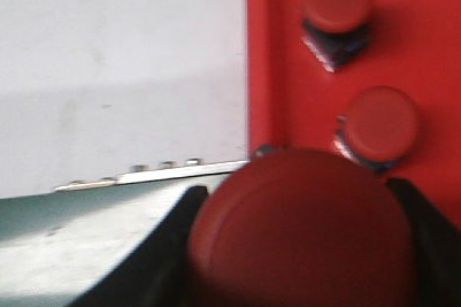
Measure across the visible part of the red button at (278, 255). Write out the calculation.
Real span: about 3.5 cm
Edges: (189, 255), (413, 255)
Apparent span = 413 - 189 = 224 px
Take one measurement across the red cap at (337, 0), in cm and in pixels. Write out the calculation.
Real span: about 3.6 cm
Edges: (304, 0), (371, 0)
Apparent span = 371 - 304 = 67 px
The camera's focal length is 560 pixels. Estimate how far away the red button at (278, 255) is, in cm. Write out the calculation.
Depth = focal length * real span / apparent span = 560 * 3.5 / 224 = 8.8 cm
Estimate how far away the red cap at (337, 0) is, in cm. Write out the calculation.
Depth = focal length * real span / apparent span = 560 * 3.6 / 67 = 30.1 cm
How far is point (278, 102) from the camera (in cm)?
34.9
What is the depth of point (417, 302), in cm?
8.8
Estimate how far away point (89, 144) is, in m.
0.354
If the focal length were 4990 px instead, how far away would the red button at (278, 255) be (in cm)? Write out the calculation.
Depth = focal length * real span / apparent span = 4990 * 3.5 / 224 = 78.0 cm
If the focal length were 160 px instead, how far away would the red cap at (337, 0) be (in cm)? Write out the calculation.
Depth = focal length * real span / apparent span = 160 * 3.6 / 67 = 8.6 cm
